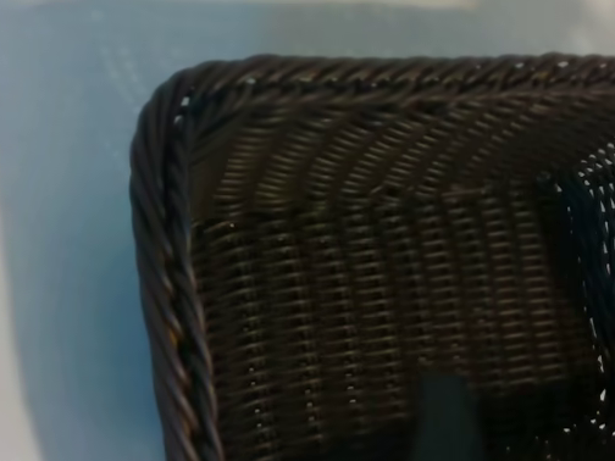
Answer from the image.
The z-distance from the camera to pixel 549,45 is 376mm.
As far as I can tell, pixel 28,17 is 244mm from the camera.
Pixel 37,250 is at a depth of 241mm.
Pixel 28,270 has a depth from the camera of 239mm.
The image puts pixel 280,355 at a depth of 271mm.
In the real scene, pixel 37,250 and pixel 28,270 are separated by 8mm, point to point.
Relative to the camera, pixel 211,281 sits at a depth of 262mm.
